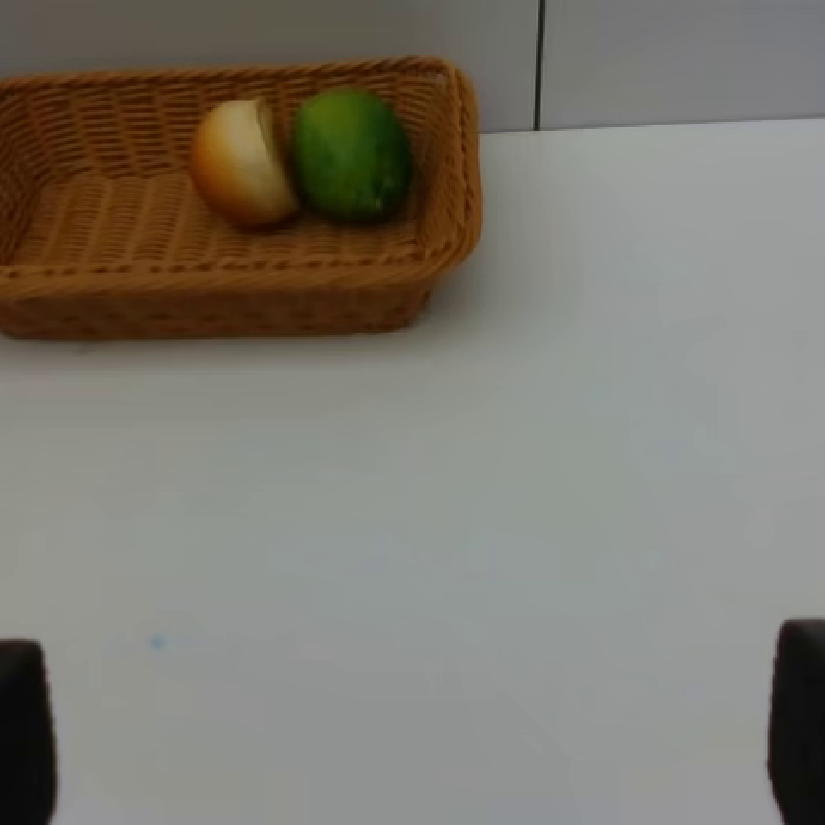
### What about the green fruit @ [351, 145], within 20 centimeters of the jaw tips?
no

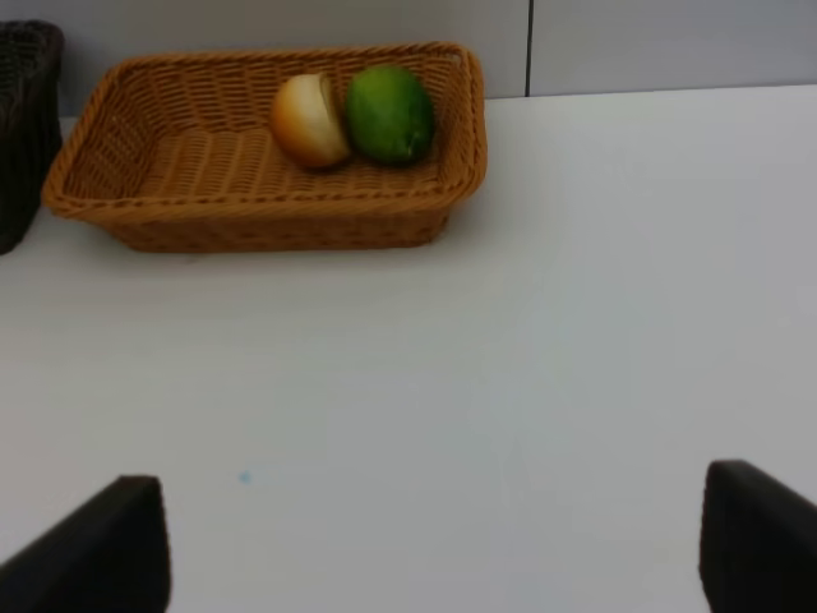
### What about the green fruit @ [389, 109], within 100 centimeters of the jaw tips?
yes

